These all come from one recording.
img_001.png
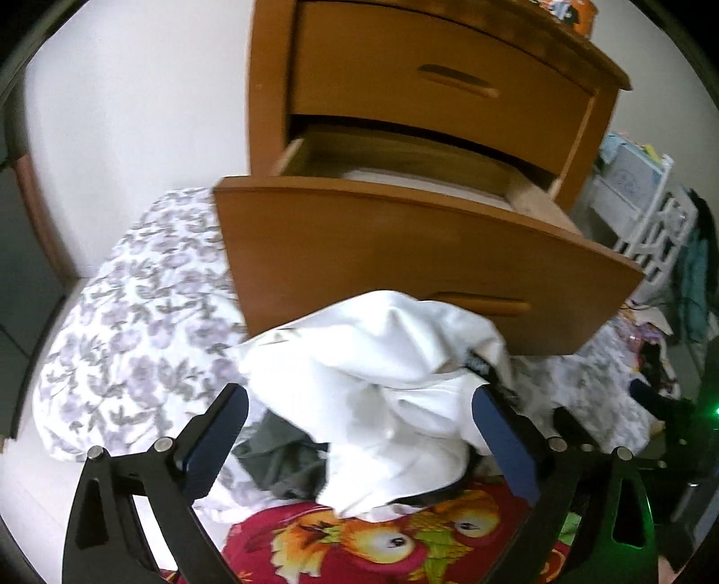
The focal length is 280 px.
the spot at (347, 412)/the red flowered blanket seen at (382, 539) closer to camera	red flowered blanket seen at (382, 539)
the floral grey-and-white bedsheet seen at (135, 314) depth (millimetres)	352
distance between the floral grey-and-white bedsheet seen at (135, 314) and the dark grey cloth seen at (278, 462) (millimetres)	350
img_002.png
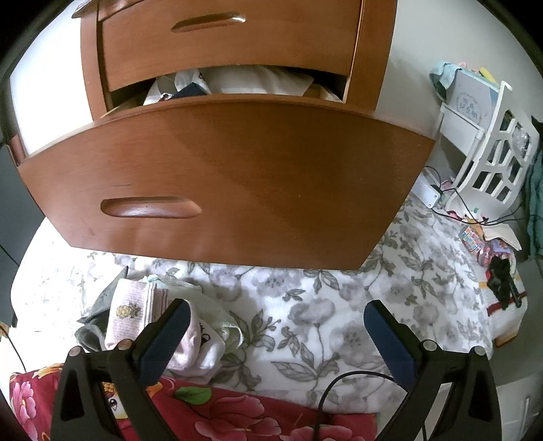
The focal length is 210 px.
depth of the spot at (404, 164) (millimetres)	101
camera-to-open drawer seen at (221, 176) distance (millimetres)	116
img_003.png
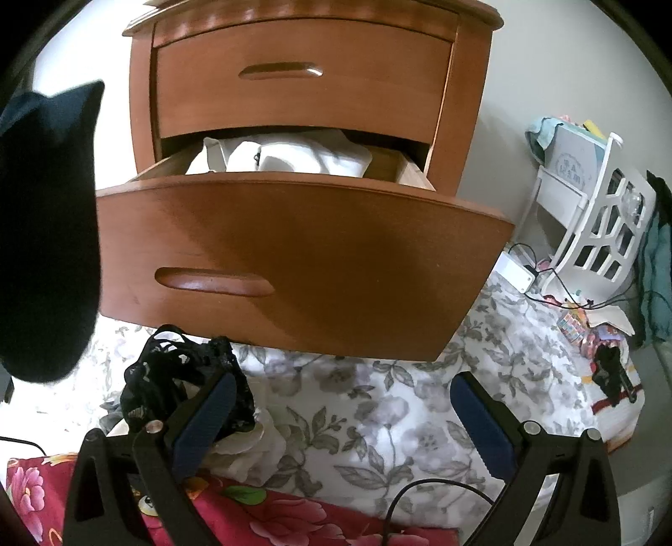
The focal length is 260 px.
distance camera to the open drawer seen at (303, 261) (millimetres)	150
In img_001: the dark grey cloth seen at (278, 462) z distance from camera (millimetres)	234
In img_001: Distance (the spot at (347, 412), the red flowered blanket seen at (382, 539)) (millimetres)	96
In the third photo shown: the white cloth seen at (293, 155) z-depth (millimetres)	292
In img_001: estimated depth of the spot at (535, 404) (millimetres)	347
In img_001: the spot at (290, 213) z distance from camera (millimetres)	137
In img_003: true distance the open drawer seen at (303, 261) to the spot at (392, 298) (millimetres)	63
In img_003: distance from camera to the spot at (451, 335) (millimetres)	193
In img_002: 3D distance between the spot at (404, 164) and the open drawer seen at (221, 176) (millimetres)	109
